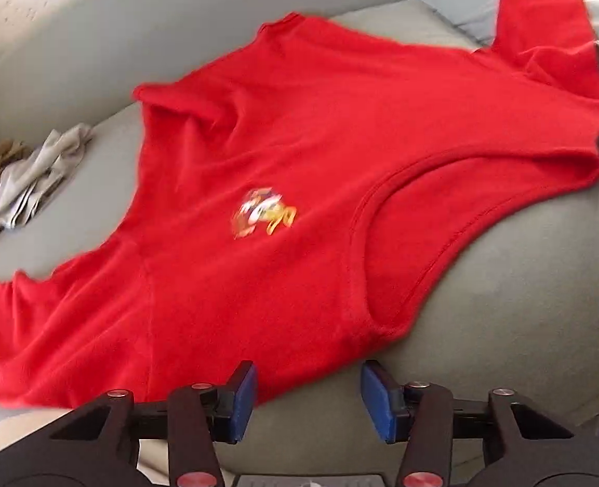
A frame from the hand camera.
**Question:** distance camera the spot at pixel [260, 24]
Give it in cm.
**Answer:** 53.6

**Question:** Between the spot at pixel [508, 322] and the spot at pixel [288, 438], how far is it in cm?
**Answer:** 10.6

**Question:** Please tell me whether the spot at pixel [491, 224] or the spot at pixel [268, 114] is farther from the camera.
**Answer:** spot at pixel [268, 114]

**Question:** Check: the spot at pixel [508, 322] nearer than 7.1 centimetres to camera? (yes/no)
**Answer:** no

